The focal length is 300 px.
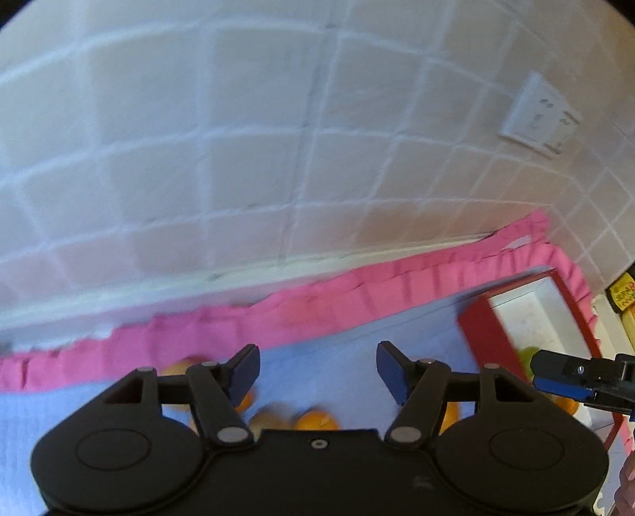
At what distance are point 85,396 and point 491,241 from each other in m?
0.557

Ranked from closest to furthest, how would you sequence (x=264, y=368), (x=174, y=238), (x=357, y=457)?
1. (x=357, y=457)
2. (x=174, y=238)
3. (x=264, y=368)

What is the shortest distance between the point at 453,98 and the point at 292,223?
0.598 feet

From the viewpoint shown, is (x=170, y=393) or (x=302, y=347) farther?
(x=302, y=347)

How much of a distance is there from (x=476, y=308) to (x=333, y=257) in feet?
0.595

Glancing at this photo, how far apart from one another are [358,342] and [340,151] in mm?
187

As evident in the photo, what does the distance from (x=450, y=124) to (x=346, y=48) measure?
0.414ft

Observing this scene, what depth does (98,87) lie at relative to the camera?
0.340 ft

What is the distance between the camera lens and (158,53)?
4.19 inches

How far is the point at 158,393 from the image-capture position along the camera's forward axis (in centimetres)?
7.6

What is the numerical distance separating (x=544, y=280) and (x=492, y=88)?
0.350 metres

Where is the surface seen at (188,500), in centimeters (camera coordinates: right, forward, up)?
(-2.4, 3.8, -4.1)

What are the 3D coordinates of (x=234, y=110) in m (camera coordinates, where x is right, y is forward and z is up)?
(-0.053, 0.157, 0.102)

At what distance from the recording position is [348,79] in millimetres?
162

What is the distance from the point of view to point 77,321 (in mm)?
228

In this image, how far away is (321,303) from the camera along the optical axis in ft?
1.025

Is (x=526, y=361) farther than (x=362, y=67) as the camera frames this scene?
Yes

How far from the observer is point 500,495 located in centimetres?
3.5

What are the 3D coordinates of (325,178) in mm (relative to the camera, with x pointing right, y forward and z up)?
(5, 232, 79)

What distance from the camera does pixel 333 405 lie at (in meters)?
0.258

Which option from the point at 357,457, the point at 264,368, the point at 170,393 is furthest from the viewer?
the point at 264,368

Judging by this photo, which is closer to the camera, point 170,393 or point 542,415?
point 542,415

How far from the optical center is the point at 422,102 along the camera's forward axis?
19.3cm
